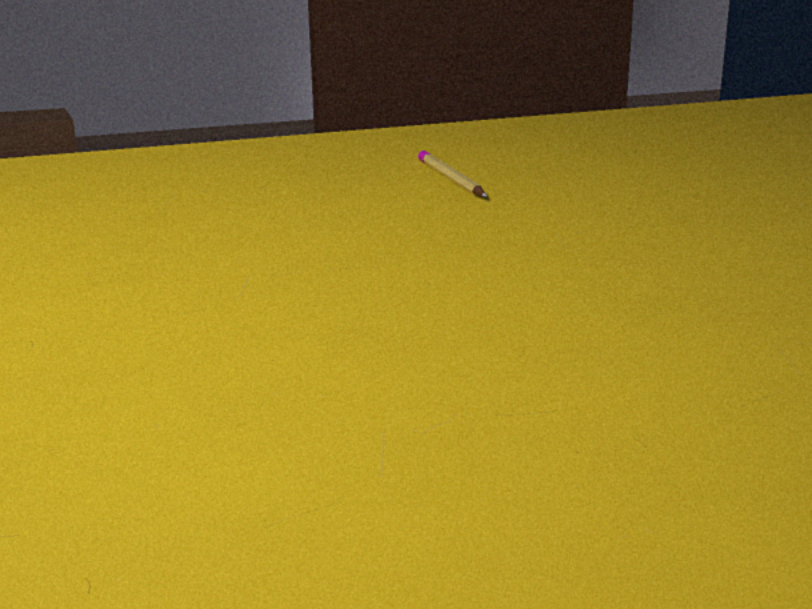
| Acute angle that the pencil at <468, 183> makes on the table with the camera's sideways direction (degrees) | 72° |
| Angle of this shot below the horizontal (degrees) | 21° |
